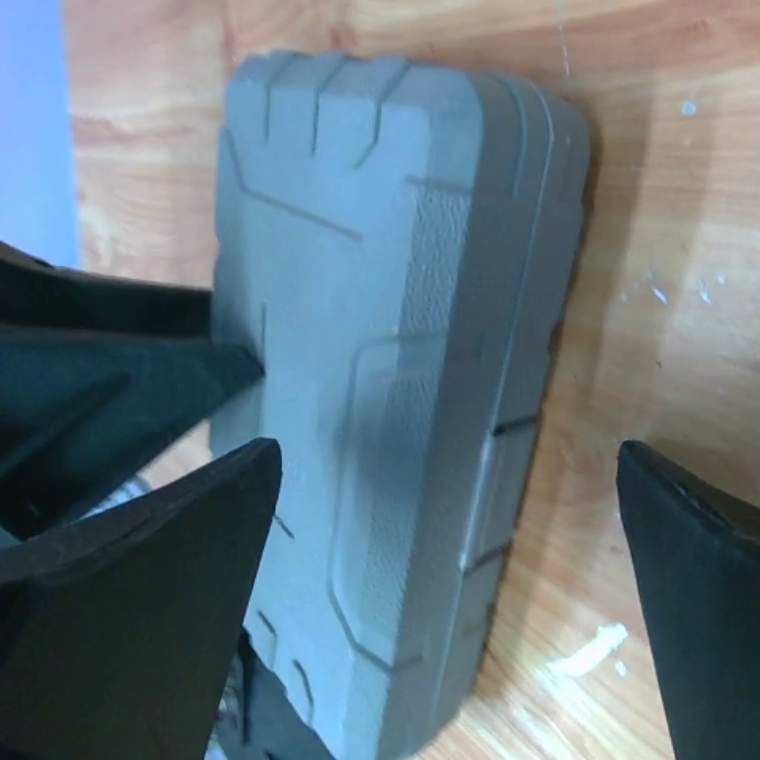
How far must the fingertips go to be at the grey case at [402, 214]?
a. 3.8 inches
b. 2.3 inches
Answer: b.
